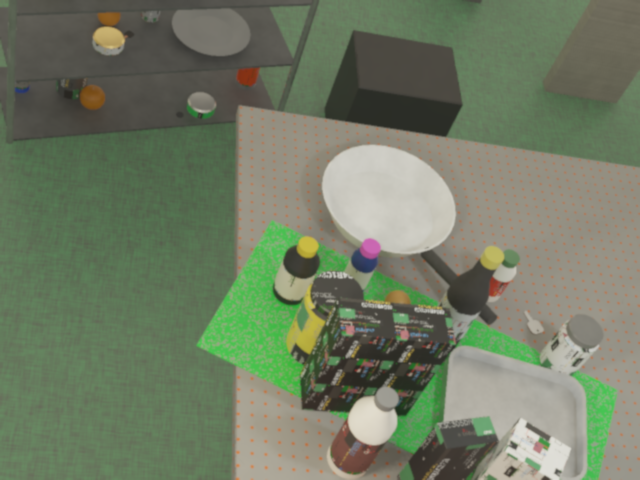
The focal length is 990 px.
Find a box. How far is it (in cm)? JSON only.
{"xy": [451, 450], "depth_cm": 129.3}
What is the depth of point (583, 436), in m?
1.531
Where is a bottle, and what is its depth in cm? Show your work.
Pixel: (363, 434)
Edge pixels: (346, 419), (384, 444)
Size in pixels = sqrt((384 - 346)^2 + (444 - 419)^2) = 45 px
True size ≈ 6.2 cm
Depth = focal length * true size / size in pixels = 990 * 6.2 / 45 = 136.4 cm
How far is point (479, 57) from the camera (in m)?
3.547
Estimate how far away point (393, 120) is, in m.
2.886
